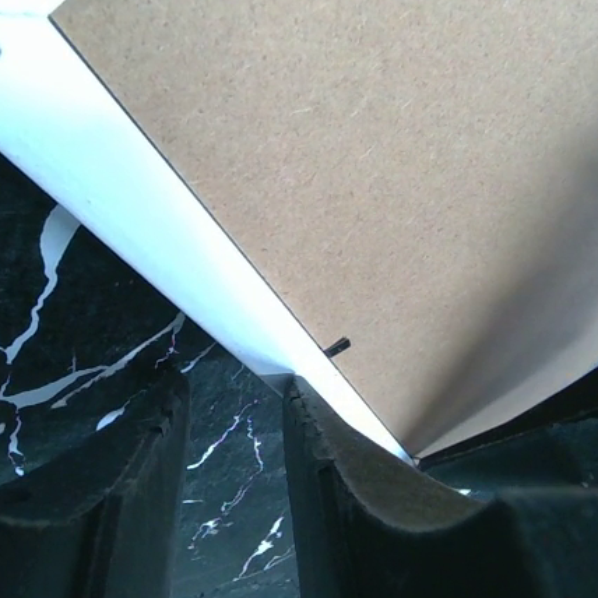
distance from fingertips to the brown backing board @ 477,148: 7.9 centimeters
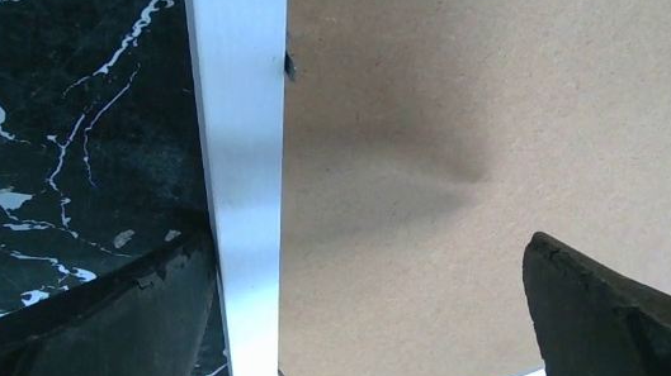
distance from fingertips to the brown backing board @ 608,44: 8.1 centimeters
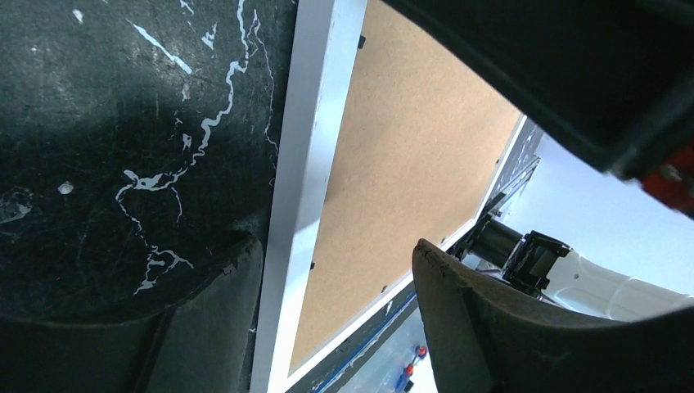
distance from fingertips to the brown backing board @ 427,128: 10.3 centimeters
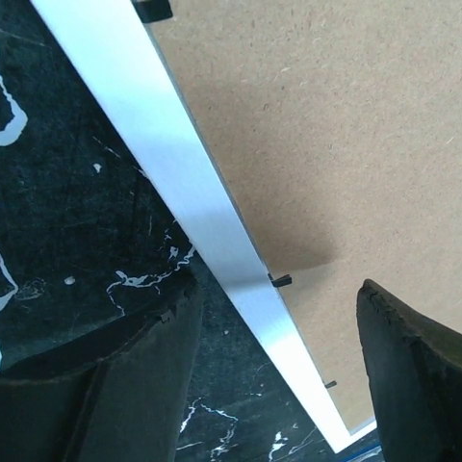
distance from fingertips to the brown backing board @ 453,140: 8.3 centimeters
